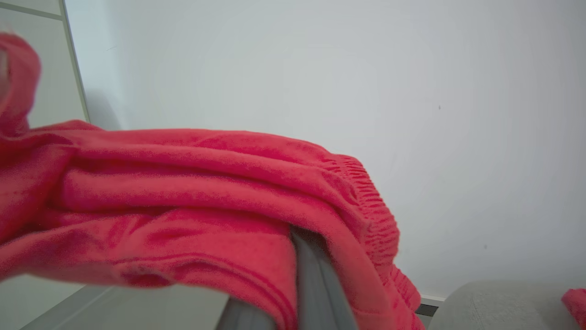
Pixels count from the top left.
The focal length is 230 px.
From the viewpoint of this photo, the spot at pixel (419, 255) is 61 cm away.
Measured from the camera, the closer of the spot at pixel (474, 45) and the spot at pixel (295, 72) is the spot at pixel (474, 45).
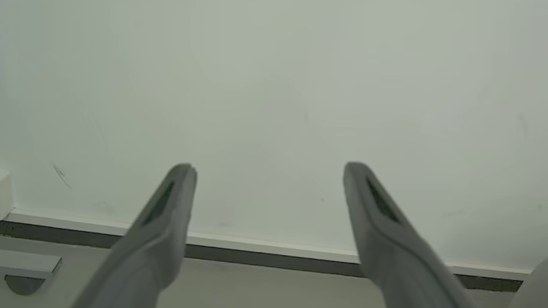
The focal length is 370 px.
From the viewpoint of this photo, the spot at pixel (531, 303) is 62 cm away.
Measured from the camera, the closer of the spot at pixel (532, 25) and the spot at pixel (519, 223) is the spot at pixel (532, 25).
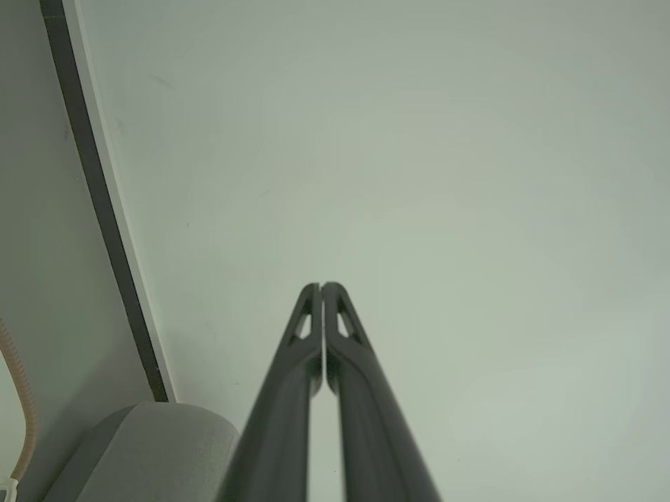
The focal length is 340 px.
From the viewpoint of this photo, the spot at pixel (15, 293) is 51 cm away.
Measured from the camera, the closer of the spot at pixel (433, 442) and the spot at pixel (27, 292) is the spot at pixel (27, 292).
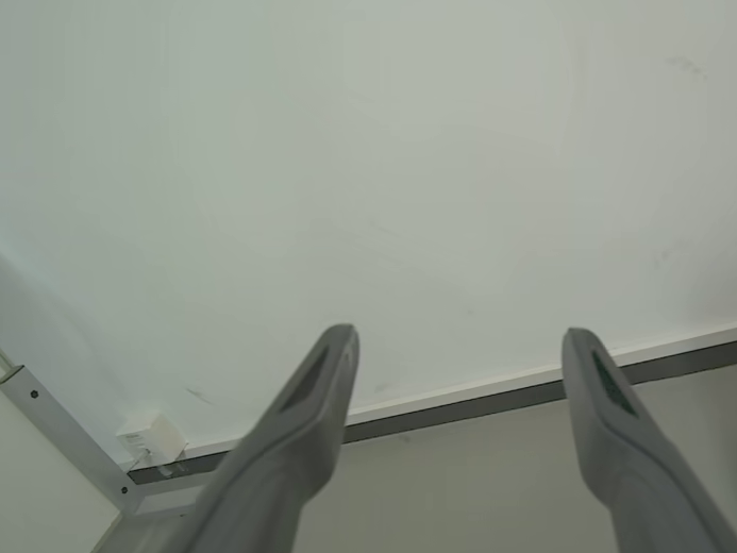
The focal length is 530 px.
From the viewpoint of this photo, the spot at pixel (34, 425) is 89 cm away.
